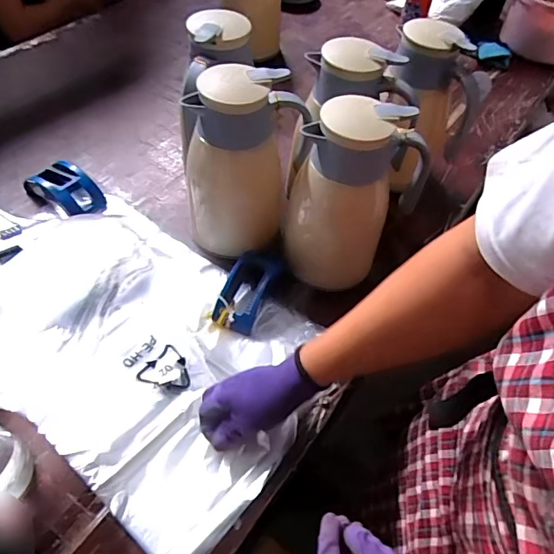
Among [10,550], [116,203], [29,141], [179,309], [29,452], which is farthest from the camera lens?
[29,141]

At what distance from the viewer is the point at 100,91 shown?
1.034 metres

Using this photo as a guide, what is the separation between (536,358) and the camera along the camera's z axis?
286 millimetres

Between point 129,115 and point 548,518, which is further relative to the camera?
point 129,115

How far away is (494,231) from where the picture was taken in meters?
0.338

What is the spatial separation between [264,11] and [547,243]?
98.5 centimetres

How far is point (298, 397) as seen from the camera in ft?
1.513

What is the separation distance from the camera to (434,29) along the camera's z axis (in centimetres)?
66.6

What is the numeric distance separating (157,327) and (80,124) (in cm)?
54.3

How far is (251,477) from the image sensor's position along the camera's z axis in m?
0.505

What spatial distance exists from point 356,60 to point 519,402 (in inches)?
19.05

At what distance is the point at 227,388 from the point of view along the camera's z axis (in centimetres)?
49.4

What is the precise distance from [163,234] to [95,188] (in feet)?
0.472

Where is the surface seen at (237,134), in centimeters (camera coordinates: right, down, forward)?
(-5.3, -19.1, 62.2)

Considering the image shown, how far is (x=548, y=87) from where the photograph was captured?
108.1 centimetres

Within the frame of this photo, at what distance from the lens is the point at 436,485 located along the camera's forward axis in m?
0.553

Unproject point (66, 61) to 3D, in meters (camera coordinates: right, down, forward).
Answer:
(-0.481, -0.492, 1.058)

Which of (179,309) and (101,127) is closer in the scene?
(179,309)

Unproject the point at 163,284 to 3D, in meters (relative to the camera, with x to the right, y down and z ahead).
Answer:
(-0.165, 0.012, 0.672)

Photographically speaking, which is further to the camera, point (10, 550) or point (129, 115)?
point (129, 115)

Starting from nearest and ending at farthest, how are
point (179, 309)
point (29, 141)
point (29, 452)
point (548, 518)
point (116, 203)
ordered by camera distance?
point (548, 518)
point (29, 452)
point (179, 309)
point (116, 203)
point (29, 141)

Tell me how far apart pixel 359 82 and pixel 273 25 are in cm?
63.2

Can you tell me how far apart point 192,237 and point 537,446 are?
0.589 metres
